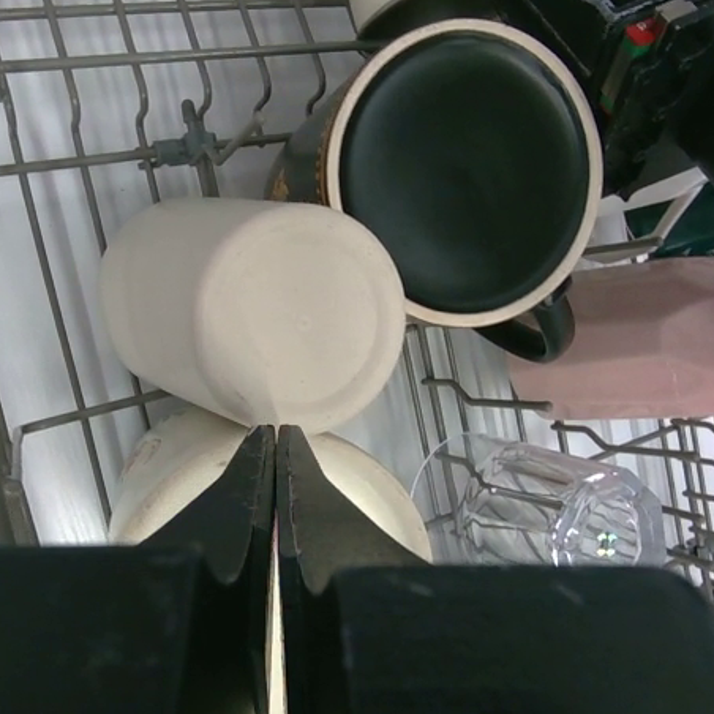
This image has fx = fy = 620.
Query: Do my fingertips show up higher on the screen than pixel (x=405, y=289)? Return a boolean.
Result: false
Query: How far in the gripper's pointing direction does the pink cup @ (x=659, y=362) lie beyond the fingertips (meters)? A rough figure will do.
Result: 0.10 m
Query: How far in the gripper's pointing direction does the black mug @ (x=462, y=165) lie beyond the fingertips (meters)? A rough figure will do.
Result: 0.10 m
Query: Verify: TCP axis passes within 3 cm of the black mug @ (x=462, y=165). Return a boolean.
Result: false
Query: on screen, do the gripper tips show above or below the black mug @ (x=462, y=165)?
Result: below
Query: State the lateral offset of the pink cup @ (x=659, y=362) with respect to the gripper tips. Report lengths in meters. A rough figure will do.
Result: right 0.17 m
